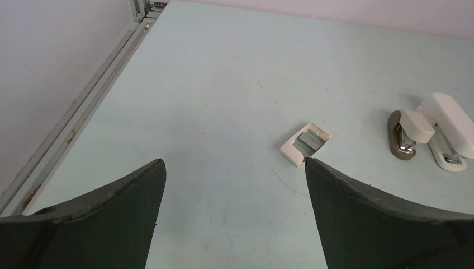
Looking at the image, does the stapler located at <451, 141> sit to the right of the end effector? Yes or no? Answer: Yes
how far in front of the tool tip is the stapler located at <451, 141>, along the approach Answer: 3.4 inches
